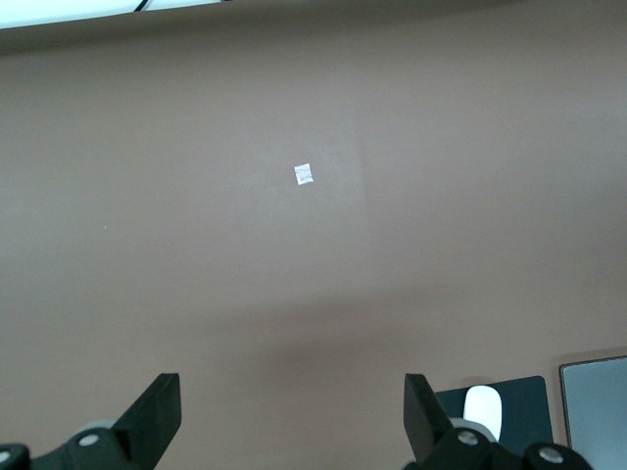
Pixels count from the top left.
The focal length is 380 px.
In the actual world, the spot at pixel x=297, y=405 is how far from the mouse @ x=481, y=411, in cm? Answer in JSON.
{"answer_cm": 29.6}
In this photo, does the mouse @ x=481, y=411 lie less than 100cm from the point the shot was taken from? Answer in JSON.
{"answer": true}
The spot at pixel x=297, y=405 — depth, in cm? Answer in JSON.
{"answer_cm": 61.5}
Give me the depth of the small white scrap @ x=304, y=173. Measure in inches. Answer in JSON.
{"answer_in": 23.6}
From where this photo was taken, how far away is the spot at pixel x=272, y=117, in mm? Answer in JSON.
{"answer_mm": 594}
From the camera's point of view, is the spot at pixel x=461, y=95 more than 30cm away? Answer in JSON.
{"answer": true}
